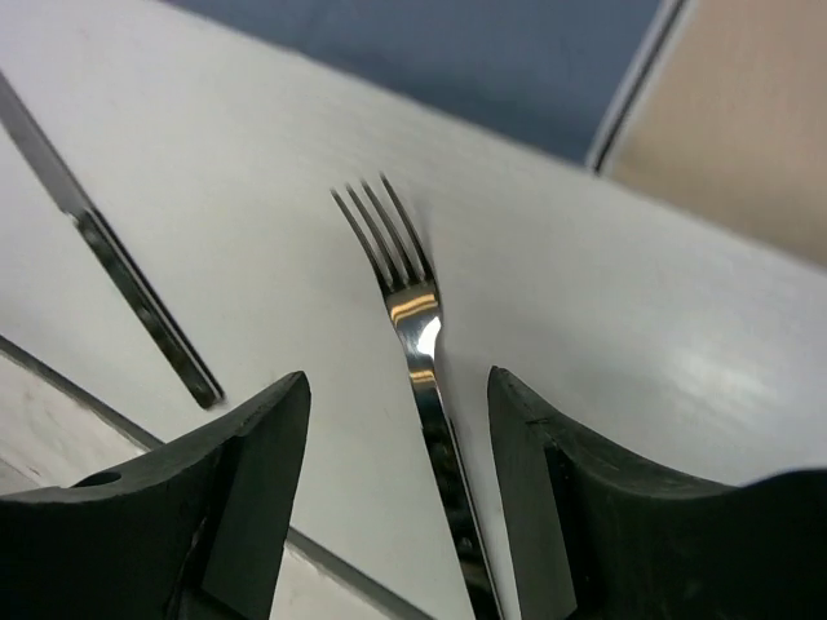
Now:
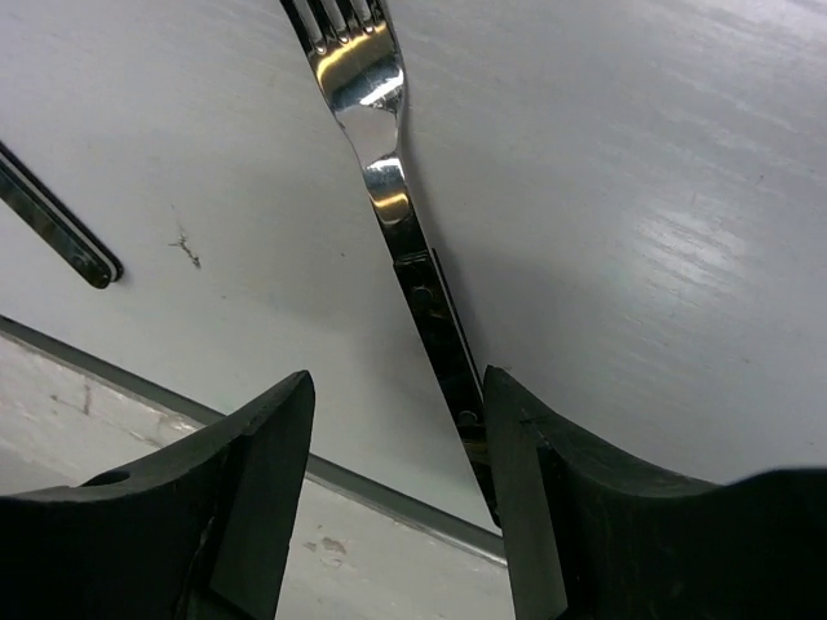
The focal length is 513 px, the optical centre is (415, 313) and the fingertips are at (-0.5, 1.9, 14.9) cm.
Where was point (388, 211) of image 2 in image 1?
[421, 383]
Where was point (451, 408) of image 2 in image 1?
[454, 536]
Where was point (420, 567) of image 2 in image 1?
out of view
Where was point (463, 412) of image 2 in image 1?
[463, 539]
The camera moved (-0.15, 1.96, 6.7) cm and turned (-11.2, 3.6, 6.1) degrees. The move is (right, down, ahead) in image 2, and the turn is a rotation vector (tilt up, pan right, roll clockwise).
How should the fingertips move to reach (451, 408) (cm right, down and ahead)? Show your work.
In image 1: (454, 536)
Lens distortion: small
Corrected for the turn = (454, 536) rotated by (11.2, -3.6, -6.1) degrees = (437, 421)
Parallax in x = 437 - 451 = -14 px
Pixels from centre = 437 - 415 = 22 px
Depth = (focal length * move right - pixels from centre * move ahead) / parallax = (513 * (-0.15) - 22 * 6.7) / (-14) = (-76.95 - 147.4) / (-14) = -224.35 / (-14) = 16.0 cm
Right of the camera = (x - centre x) * depth / focal length = (451 - 415) * 16.0 / 513 = 1.1 cm
Down from the camera = (y - centre y) * depth / focal length = (408 - 313) * 16.0 / 513 = 3.0 cm
From the fingertips = (right, down, depth) - fingertips = (1.1, 3.0, 16.0) - (-0.5, 1.9, 14.9) = (1.6, 1.1, 1.1) cm
Would closing now pinch that exact spot? maybe
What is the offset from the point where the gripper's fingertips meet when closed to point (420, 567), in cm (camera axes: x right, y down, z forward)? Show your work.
In image 1: out of view, so can't triangulate
Estimated depth: about 21.6 cm
Right of the camera = (x - centre x) * depth / focal length = (420 - 415) * 21.6 / 513 = 0.2 cm
Down from the camera = (y - centre y) * depth / focal length = (567 - 313) * 21.6 / 513 = 10.7 cm
From the fingertips = (right, down, depth) - fingertips = (0.2, 10.7, 21.6) - (-0.5, 1.9, 14.9) = (0.7, 8.8, 6.7) cm
Would closing now pinch that exact spot? no
